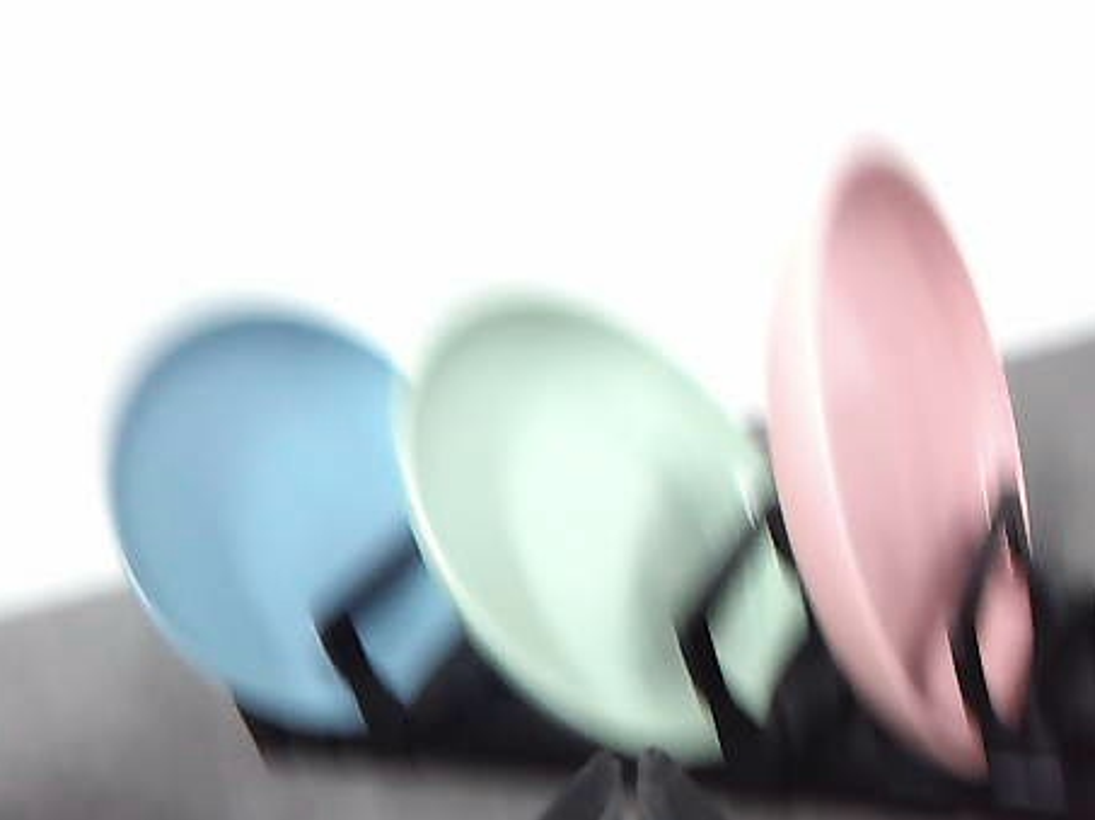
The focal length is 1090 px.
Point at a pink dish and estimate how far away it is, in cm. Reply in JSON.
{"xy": [890, 407], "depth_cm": 40.1}
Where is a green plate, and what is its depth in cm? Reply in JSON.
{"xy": [581, 480], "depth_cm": 46.2}
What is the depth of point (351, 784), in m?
0.494
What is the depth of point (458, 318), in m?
0.425
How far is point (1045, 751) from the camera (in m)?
0.353
